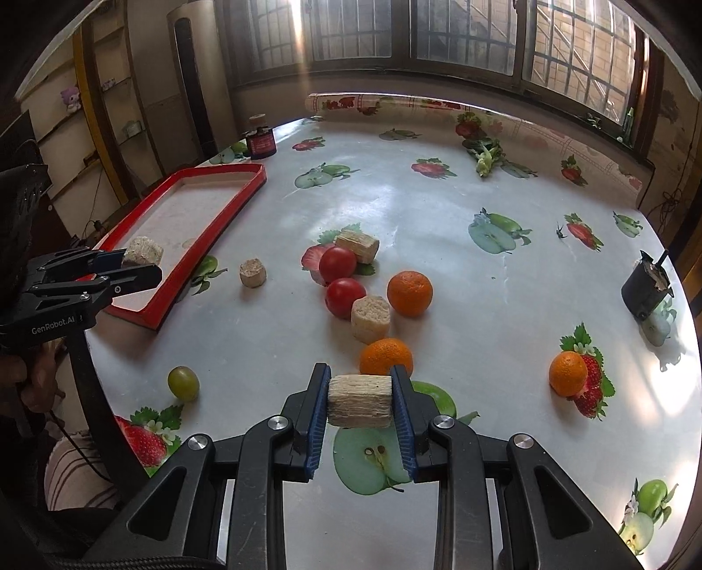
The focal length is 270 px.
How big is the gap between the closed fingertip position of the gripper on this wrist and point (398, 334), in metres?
0.09

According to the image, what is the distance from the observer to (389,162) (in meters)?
0.41

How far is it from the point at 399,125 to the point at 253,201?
432 millimetres

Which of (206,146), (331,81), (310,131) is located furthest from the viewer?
(206,146)

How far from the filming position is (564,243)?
276 millimetres

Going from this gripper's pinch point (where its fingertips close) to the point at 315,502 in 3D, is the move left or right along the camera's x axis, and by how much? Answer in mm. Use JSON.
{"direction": "left", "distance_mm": 28}

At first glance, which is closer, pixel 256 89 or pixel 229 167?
pixel 229 167

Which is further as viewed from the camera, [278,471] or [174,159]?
[174,159]

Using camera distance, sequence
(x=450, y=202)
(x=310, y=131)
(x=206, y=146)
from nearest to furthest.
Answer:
(x=450, y=202)
(x=310, y=131)
(x=206, y=146)

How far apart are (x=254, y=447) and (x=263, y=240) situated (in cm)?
26.4

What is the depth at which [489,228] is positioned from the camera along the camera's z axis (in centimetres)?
29.0

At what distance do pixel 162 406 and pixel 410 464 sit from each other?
0.21 meters

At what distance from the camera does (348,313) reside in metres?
0.21

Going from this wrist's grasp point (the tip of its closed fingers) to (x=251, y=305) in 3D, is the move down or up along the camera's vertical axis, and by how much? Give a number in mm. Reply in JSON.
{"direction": "up", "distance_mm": 33}

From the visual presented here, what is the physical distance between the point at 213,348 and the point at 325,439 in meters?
0.12

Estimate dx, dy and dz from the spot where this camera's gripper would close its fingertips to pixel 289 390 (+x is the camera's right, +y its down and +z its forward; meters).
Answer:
(-0.050, 0.027, 0.054)

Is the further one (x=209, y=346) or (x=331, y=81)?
(x=331, y=81)

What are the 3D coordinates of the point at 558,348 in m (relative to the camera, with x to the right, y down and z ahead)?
(0.177, 0.041, 0.189)

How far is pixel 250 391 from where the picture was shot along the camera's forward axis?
182 millimetres

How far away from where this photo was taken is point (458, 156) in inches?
17.11

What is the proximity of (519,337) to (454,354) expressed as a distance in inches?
2.54

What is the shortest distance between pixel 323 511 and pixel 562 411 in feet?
0.62

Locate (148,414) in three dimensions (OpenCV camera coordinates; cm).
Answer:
(-17.3, 9.3, 15.8)

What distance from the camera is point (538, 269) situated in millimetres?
247

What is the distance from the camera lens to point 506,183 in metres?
0.37

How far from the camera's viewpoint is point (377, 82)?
109.4 centimetres

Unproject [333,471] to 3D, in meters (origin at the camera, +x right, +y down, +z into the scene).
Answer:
(-0.015, 0.108, 0.147)
